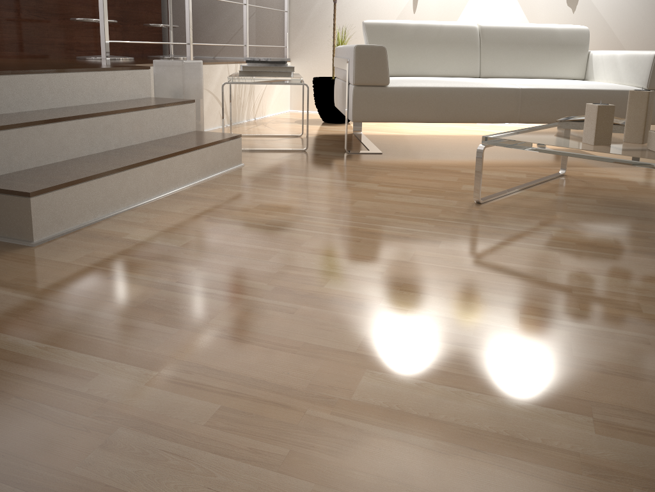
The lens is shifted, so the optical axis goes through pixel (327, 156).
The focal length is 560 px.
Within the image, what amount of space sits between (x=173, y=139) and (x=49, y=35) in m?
2.22

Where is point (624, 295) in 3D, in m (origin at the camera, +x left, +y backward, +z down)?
(-0.70, -1.31, 0.32)

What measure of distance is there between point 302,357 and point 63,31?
12.8 ft

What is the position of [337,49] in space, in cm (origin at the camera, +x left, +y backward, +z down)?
(-6, -352, -67)

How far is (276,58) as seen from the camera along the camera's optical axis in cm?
304

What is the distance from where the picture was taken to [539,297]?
50.7 inches

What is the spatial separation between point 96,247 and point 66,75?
1.00 m

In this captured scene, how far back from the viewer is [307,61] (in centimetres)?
490

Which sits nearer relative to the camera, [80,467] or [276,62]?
[80,467]

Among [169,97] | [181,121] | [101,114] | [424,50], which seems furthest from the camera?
[424,50]

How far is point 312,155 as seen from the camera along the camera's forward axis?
296 centimetres

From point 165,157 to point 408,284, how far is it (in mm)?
1137

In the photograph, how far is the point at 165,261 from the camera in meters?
1.46

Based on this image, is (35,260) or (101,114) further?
(101,114)

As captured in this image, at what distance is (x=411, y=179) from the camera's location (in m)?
2.45

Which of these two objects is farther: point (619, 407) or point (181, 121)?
point (181, 121)

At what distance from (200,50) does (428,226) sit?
3959mm

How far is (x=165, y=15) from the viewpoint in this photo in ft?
17.4

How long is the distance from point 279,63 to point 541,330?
223 centimetres

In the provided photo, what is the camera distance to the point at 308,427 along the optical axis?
2.72 feet

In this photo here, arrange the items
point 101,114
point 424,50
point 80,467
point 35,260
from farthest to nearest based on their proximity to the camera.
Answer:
point 424,50
point 101,114
point 35,260
point 80,467

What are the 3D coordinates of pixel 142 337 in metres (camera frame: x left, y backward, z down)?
(0.36, -1.07, 0.35)

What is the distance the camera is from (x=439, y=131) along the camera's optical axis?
398cm
